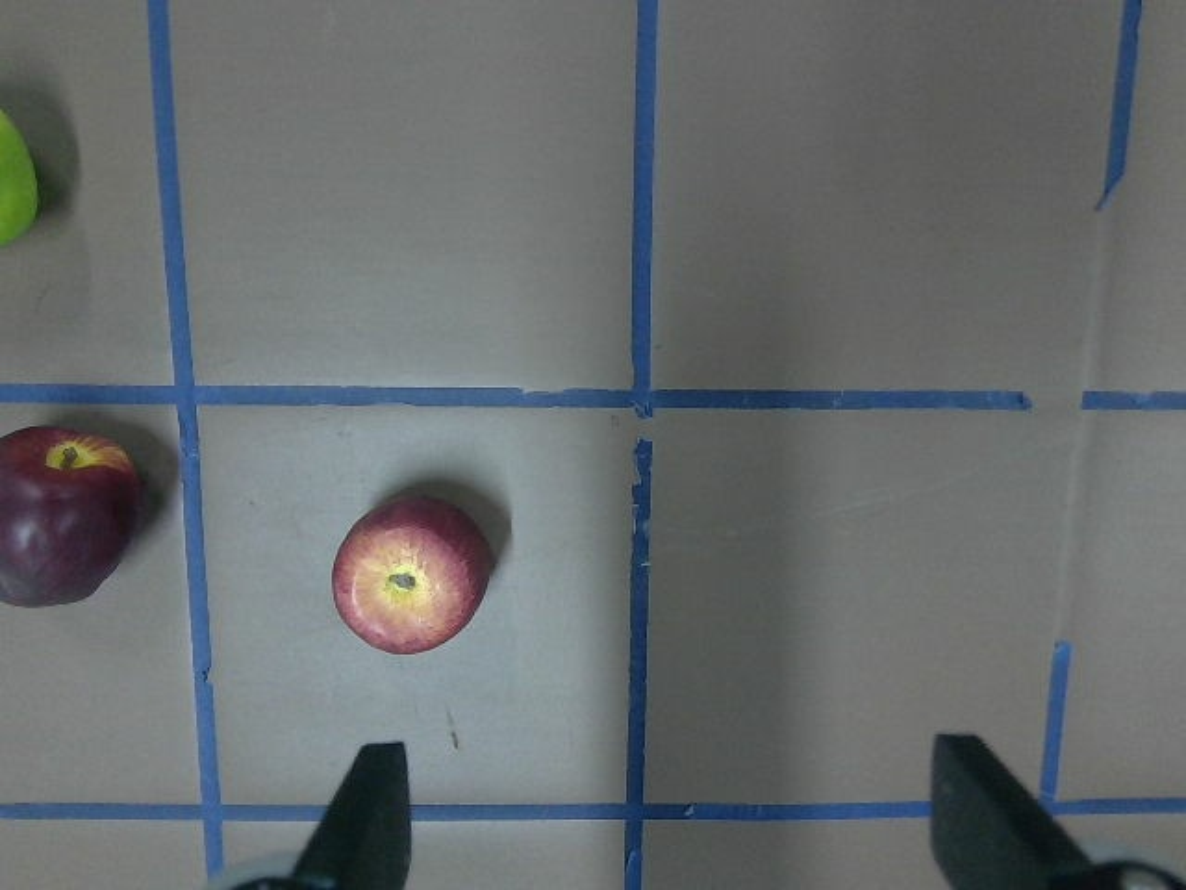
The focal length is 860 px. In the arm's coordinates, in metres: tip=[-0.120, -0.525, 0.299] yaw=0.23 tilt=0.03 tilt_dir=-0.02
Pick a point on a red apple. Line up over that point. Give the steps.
Red apple: pixel (71, 490)
Where the gripper would land: (607, 486)
Offset right in the picture ≈ -0.256 m
Offset up in the picture ≈ 0.015 m
Picture right, in the arm's axes = (cos(yaw), sin(yaw)) = (cos(0.23), sin(0.23)) = (0.974, 0.228)
Picture up, in the arm's axes = (-sin(yaw), cos(yaw)) = (-0.228, 0.974)
Move = offset right × picture right + offset up × picture up = -0.256 × (0.974, 0.228) + 0.015 × (-0.228, 0.974) = (-0.253, -0.044) m
Goal = tip + move = (-0.120, -0.525) + (-0.253, -0.044) = (-0.373, -0.569) m
Length of the move = √((-0.253)² + (-0.044)²) = 0.257 m
Lined up before moving (within 0.02 m)? 0.257 ≥ 0.02, so no
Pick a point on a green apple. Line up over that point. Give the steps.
Green apple: pixel (19, 180)
Where the gripper would land: (607, 486)
Offset right in the picture ≈ -0.272 m
Offset up in the picture ≈ 0.159 m
Picture right, in the arm's axes = (cos(yaw), sin(yaw)) = (cos(0.23), sin(0.23)) = (0.974, 0.228)
Picture up, in the arm's axes = (-sin(yaw), cos(yaw)) = (-0.228, 0.974)
Move = offset right × picture right + offset up × picture up = -0.272 × (0.974, 0.228) + 0.159 × (-0.228, 0.974) = (-0.301, 0.093) m
Goal = tip + move = (-0.120, -0.525) + (-0.301, 0.093) = (-0.421, -0.432) m
Length of the move = √((-0.301)² + 0.093²) = 0.315 m
Lined up before moving (within 0.02 m)? 0.315 ≥ 0.02, so no
